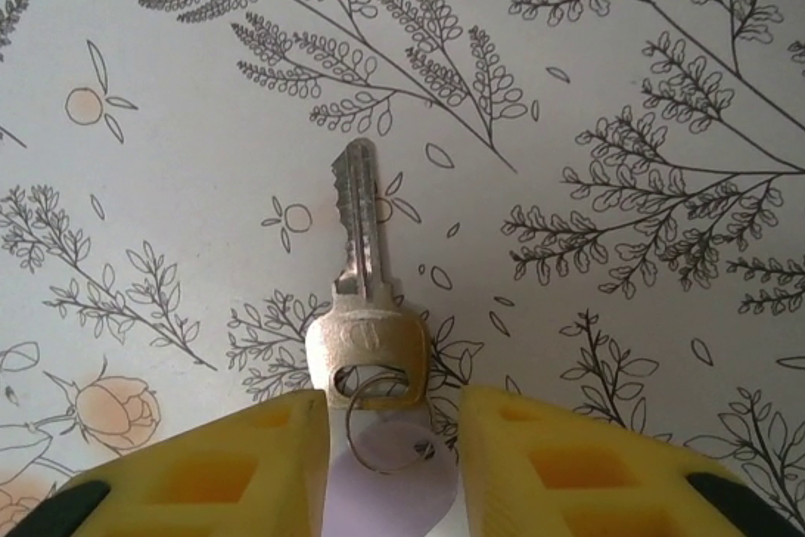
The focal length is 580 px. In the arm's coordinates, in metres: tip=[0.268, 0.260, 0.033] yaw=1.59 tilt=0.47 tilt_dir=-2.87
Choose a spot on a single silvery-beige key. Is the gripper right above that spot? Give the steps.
Single silvery-beige key: pixel (360, 285)
Where the gripper would land: (405, 377)
Gap right in the image ≈ -0.009 m
Gap up in the image ≈ 0.018 m
Image right, in the arm's axes = (cos(yaw), sin(yaw)) = (cos(1.59), sin(1.59)) = (-0.019, 1.000)
Image up, in the arm's axes = (-sin(yaw), cos(yaw)) = (-1.000, -0.019)
Move = gap right × image right + gap up × image up = -0.009 × (-0.019, 1.000) + 0.018 × (-1.000, -0.019) = (-0.018, -0.009) m
Target = tip + move = (0.268, 0.260) + (-0.018, -0.009) = (0.250, 0.251) m
Length of the move = √((-0.018)² + (-0.009)²) = 0.02012 m
Lined up (within 0.02 m)? 0.02012 ≥ 0.02, so no
